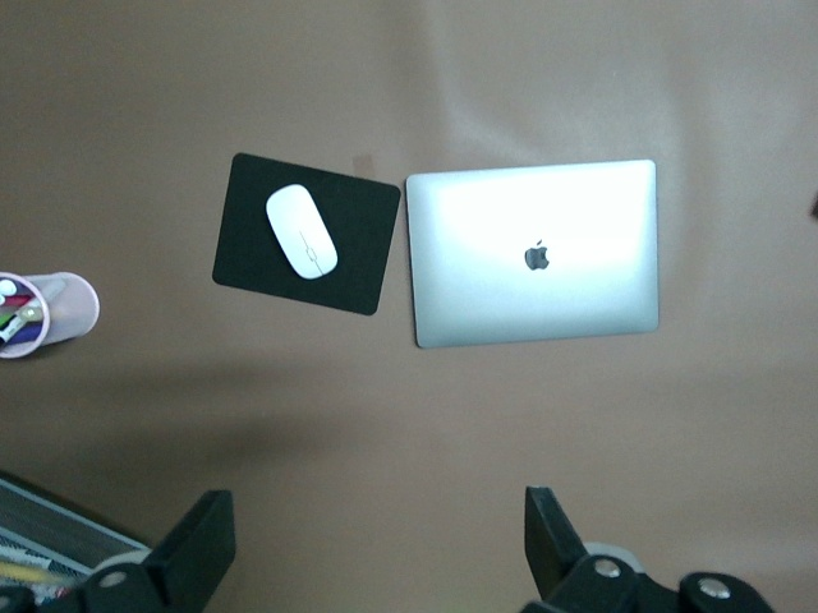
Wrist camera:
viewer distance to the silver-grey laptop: 605 mm
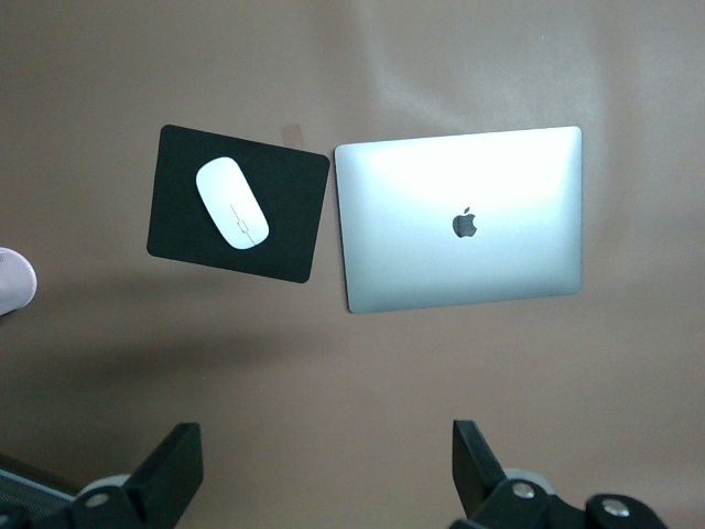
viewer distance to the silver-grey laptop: 532 mm
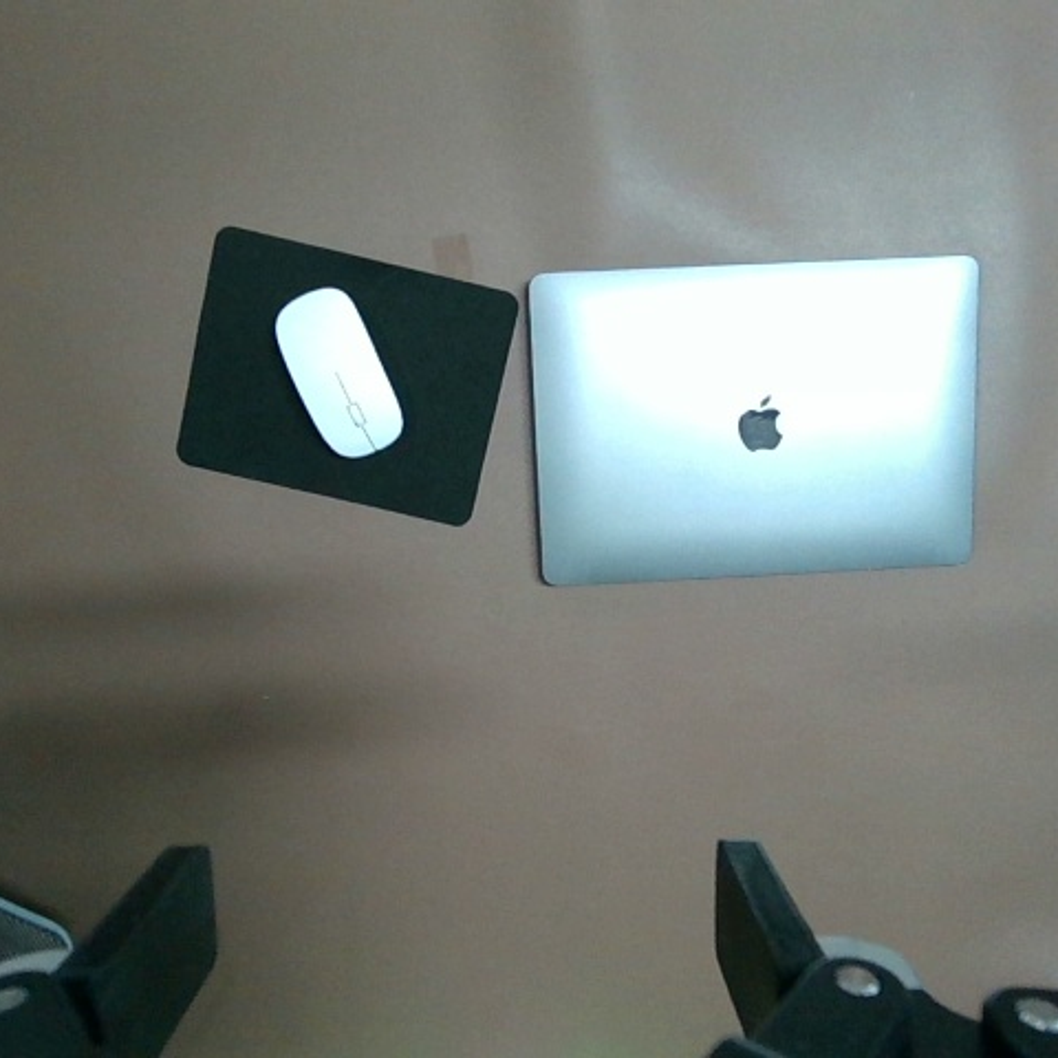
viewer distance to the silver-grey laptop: 582 mm
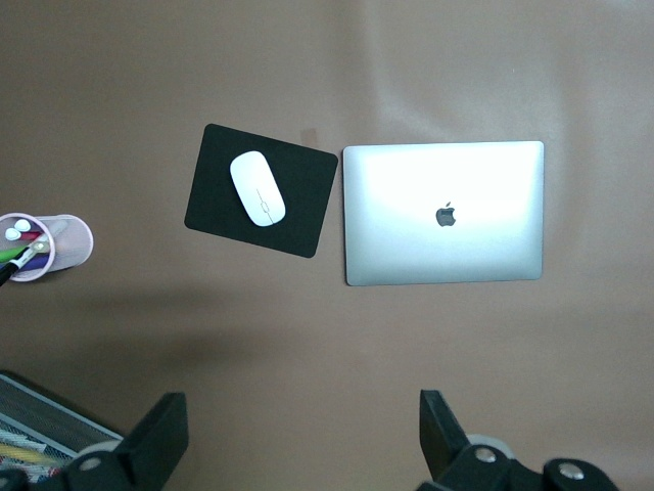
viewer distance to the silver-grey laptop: 600 mm
